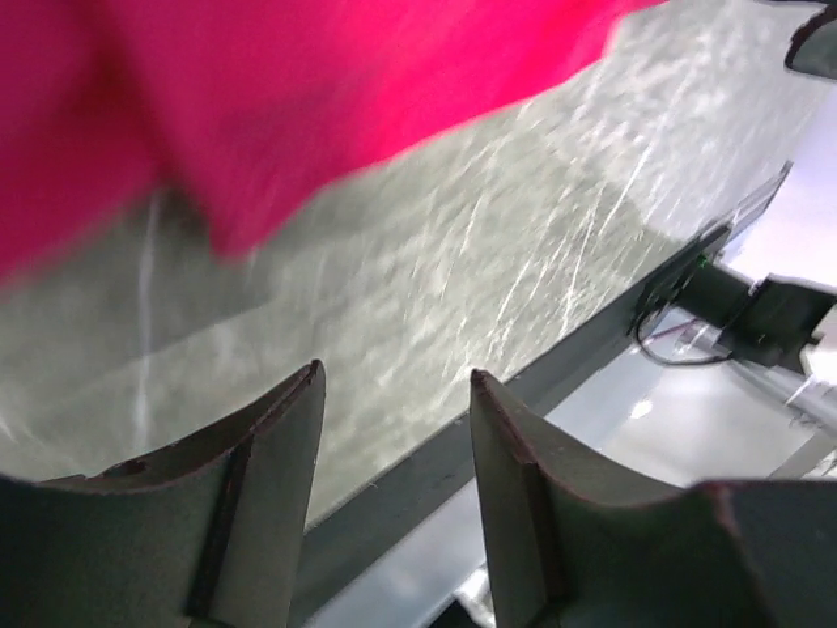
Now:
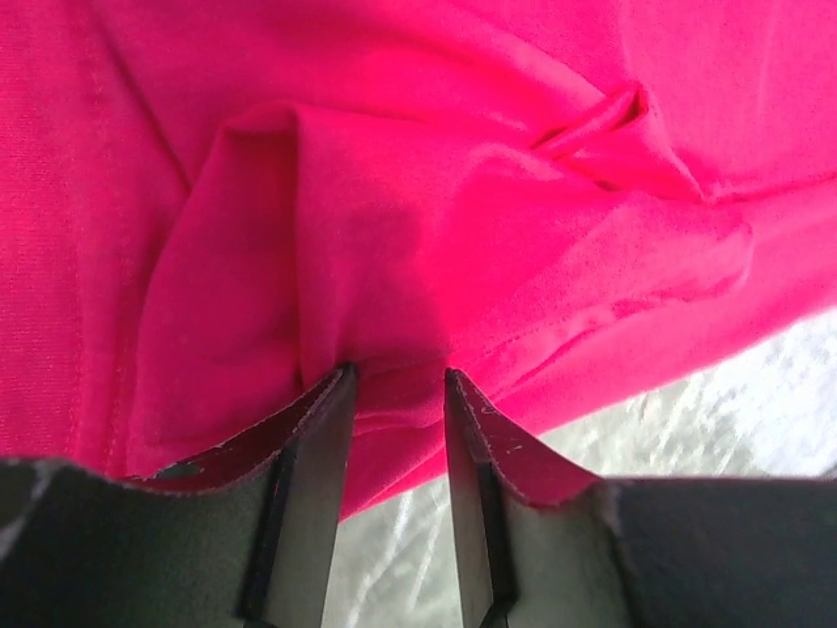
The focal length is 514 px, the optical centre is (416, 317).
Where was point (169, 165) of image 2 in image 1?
out of view
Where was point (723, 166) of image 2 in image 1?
out of view
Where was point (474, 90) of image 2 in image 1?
out of view
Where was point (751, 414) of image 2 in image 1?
[677, 98]
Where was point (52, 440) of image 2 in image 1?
out of view
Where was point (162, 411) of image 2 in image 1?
out of view
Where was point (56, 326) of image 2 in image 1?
out of view
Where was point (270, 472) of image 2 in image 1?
on the gripper
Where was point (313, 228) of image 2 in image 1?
out of view
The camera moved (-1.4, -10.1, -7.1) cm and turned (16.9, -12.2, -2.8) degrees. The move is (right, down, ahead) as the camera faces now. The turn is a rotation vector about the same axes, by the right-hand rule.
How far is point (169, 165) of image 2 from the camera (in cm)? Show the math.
Same point in image 1: out of view, so can't triangulate
Depth by eye: about 11.1 cm
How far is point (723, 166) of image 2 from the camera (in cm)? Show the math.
Same point in image 1: out of view, so can't triangulate
Depth by eye: about 21.0 cm
